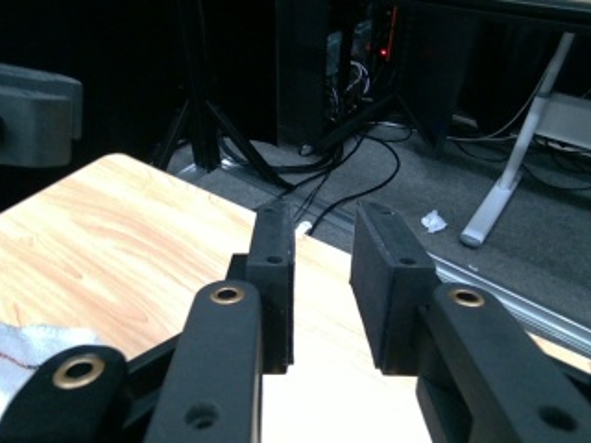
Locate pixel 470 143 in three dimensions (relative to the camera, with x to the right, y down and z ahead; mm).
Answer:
(774, -349, 1785)

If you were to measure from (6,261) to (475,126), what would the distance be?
6.182 feet

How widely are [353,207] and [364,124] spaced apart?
618 mm

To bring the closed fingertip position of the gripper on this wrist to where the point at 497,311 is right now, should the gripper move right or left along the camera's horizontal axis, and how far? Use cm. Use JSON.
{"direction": "right", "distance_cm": 2.6}

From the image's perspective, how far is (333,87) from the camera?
63.72 inches

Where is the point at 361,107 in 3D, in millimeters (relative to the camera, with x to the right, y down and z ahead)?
(293, -508, 1797)

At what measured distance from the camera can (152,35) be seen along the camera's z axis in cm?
124.8

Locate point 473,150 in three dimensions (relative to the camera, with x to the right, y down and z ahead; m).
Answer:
(0.771, -0.308, 1.741)

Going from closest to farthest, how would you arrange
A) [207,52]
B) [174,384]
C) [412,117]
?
[174,384], [207,52], [412,117]

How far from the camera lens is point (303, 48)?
1.364 m

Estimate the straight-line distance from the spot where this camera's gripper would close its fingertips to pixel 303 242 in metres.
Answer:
0.328

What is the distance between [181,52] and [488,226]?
1140mm

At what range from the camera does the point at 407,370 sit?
0.085 meters

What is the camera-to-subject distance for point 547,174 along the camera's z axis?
1.600 m

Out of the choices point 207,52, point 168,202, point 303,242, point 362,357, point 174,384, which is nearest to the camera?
point 174,384

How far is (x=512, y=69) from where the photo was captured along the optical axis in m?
1.624

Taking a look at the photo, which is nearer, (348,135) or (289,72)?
(289,72)

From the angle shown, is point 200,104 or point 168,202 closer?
point 168,202

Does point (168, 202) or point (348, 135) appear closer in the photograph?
point (168, 202)

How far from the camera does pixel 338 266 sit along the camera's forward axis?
413 mm

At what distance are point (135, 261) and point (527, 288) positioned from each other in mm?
1133

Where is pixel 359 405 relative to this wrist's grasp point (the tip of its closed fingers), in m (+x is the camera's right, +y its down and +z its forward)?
(0.041, 0.135, 0.195)

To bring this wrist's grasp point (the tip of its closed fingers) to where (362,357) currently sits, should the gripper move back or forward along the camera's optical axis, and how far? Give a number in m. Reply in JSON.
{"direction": "forward", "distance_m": 0.224}

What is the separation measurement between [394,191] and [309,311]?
1.226 m

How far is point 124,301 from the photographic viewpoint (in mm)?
386

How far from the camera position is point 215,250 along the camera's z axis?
0.435m

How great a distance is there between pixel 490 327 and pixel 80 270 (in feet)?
1.440
